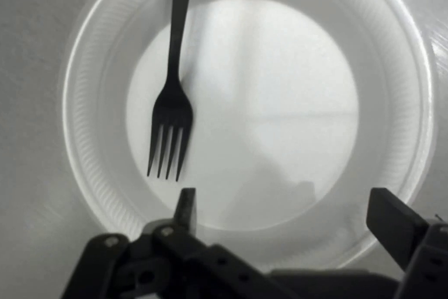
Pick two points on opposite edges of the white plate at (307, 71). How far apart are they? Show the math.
Physical size ≈ 21.7 cm
Edge pixels: (65, 134), (434, 134)
Size in pixels = 434 - 65 = 369 px
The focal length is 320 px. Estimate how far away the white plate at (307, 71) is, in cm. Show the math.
Distance = focal length · physical size / size in pixels = 320 · 21.7 / 369 = 18.8 cm
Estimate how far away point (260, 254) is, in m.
0.210
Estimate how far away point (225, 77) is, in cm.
21.0
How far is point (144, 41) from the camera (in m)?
0.211
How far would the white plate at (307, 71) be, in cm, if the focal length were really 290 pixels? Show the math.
Distance = focal length · physical size / size in pixels = 290 · 21.7 / 369 = 17.1 cm
